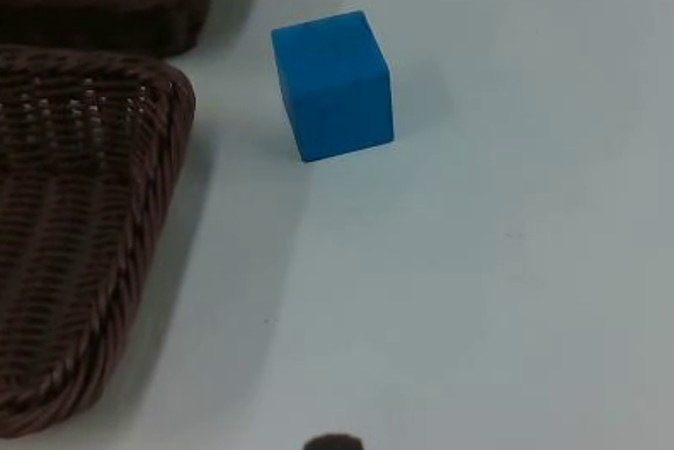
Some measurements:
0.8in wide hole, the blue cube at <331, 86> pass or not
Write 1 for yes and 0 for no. 0
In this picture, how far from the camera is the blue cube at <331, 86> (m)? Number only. 0.491
